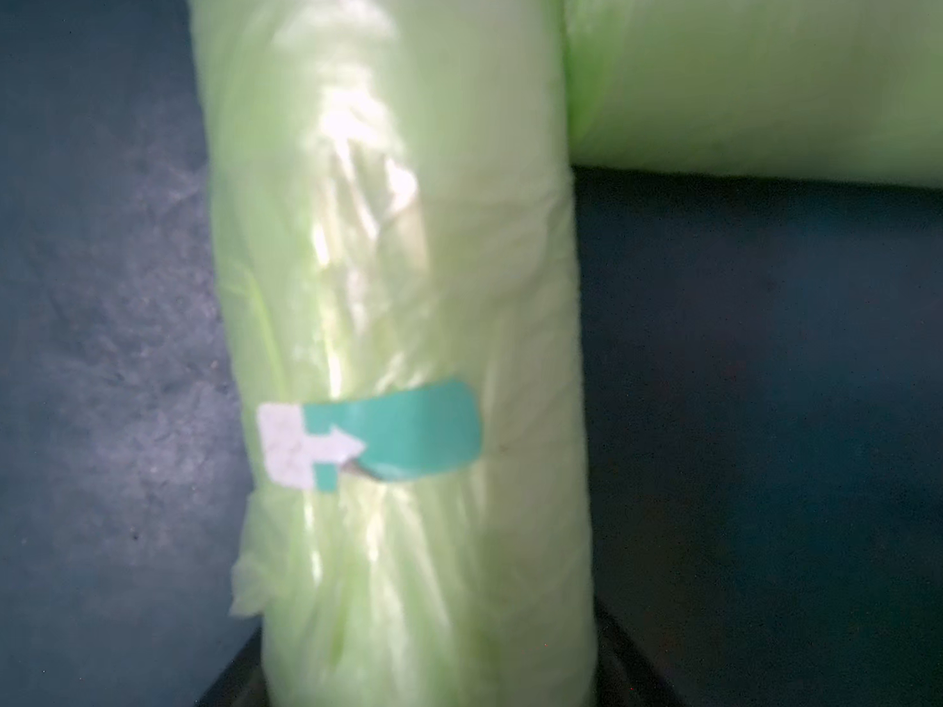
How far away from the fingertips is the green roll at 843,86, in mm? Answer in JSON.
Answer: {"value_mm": 113}
